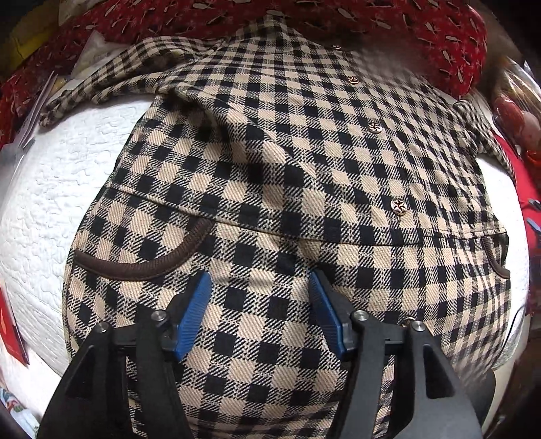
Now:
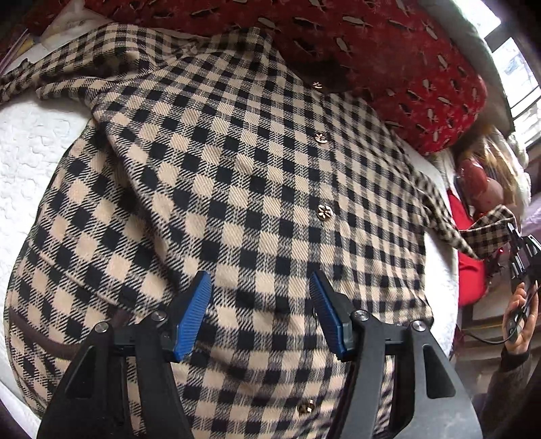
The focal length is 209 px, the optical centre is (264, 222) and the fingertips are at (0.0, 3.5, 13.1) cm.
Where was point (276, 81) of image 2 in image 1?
[301, 49]
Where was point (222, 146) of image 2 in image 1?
[274, 90]
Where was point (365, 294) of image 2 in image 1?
[437, 201]
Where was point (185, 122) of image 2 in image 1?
[238, 82]
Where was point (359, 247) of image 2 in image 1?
[417, 159]
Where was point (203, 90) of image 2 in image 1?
[245, 64]
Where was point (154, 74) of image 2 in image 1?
[200, 61]
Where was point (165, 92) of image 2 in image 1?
[215, 68]
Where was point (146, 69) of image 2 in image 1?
[193, 59]
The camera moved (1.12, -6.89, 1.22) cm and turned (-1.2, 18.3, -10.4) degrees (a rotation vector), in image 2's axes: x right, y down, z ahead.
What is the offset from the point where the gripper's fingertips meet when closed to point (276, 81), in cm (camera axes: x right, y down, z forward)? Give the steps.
Match in image 1: (301, 49)
Lens distortion: too large to triangulate
Depth ≈ 21.5 cm
Right of the camera ≈ 1.5 cm
Down from the camera ≈ -17.5 cm
Offset = (right, down, depth) - fingertips = (1.5, -17.5, 21.5) - (0.0, 3.5, 13.1) = (1.5, -21.0, 8.4) cm
Would the fingertips close on that exact spot? no
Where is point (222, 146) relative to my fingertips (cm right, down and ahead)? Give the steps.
Match in image 1: (274, 90)
Lens distortion: too large to triangulate
Depth ≈ 15.5 cm
Right of the camera ≈ -3.2 cm
Down from the camera ≈ -6.1 cm
Offset = (right, down, depth) - fingertips = (-3.2, -6.1, 15.5) - (0.0, 3.5, 13.1) = (-3.2, -9.6, 2.4) cm
Would the fingertips close on that exact spot? no
